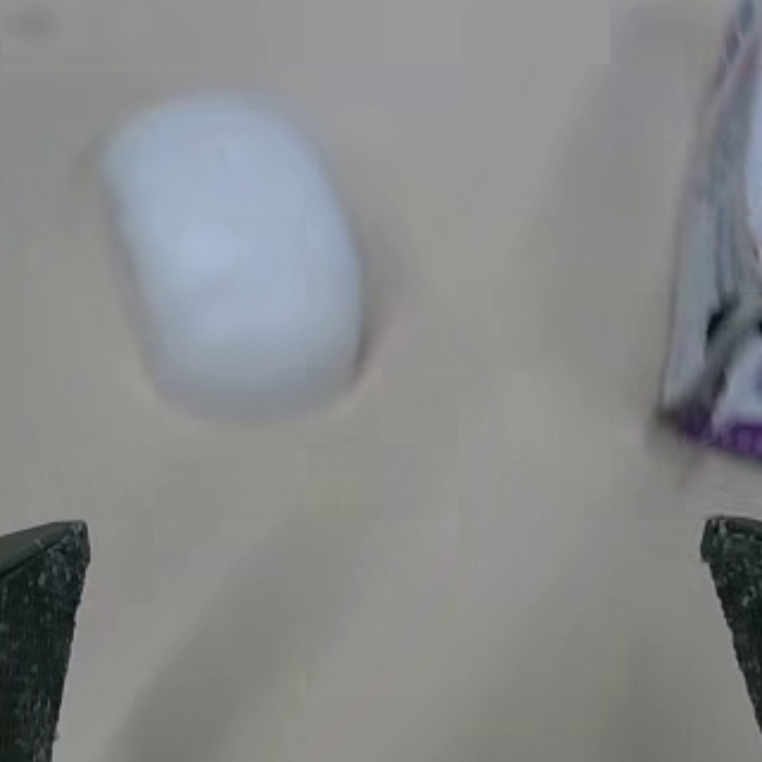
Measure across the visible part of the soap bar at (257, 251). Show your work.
True size ≈ 4.1 cm
Opposite edges: (130, 283), (351, 228)
Size in pixels = √((351 - 130)² + (283 - 228)²) = 228 px
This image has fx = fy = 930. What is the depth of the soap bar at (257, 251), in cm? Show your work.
Distance = focal length × true size / size in pixels = 930 × 4.1 / 228 = 16.7 cm
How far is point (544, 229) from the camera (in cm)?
20.2
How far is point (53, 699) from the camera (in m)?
0.09
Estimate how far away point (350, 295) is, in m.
0.17
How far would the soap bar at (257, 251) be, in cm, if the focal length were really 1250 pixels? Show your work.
Distance = focal length × true size / size in pixels = 1250 × 4.1 / 228 = 22.5 cm
